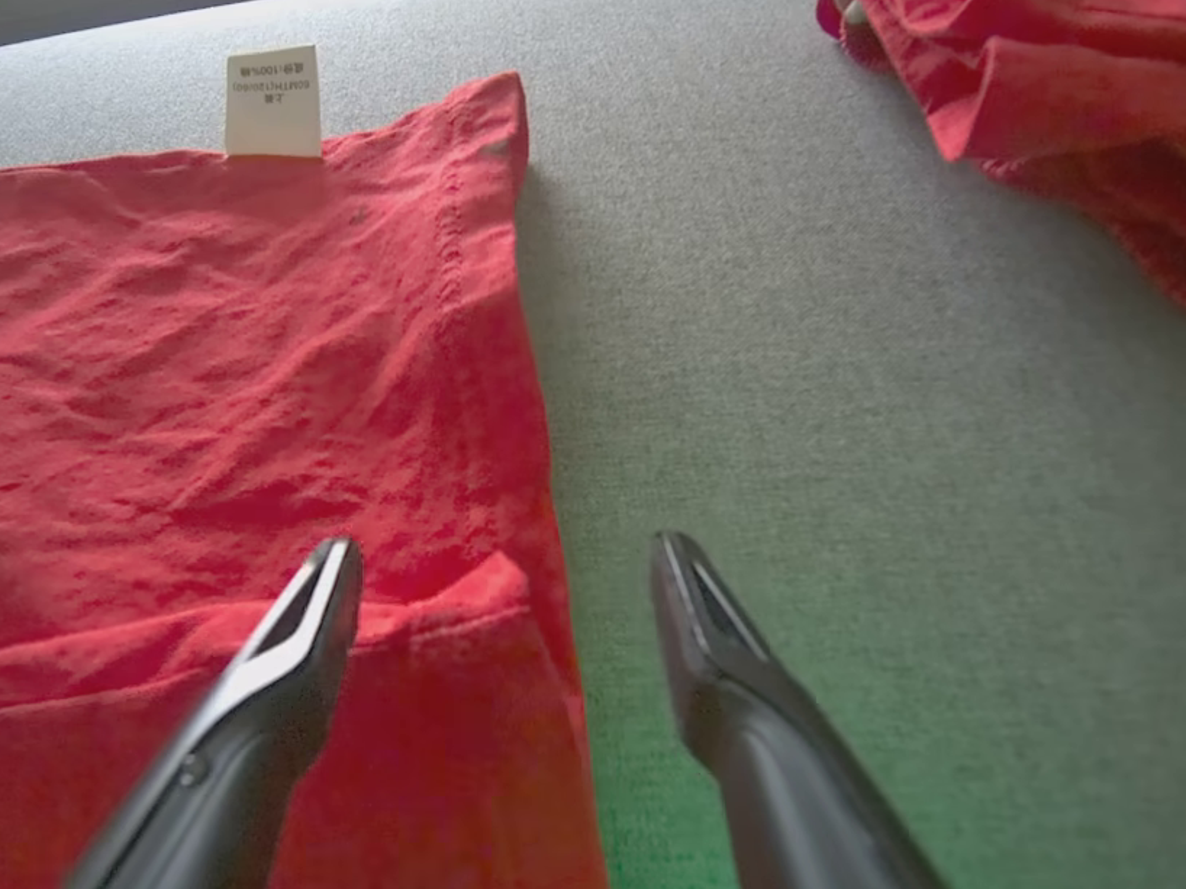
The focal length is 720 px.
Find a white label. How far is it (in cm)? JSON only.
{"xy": [273, 99], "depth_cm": 20.3}
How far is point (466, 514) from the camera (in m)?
0.134
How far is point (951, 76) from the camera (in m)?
0.156
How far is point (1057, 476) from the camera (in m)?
0.138
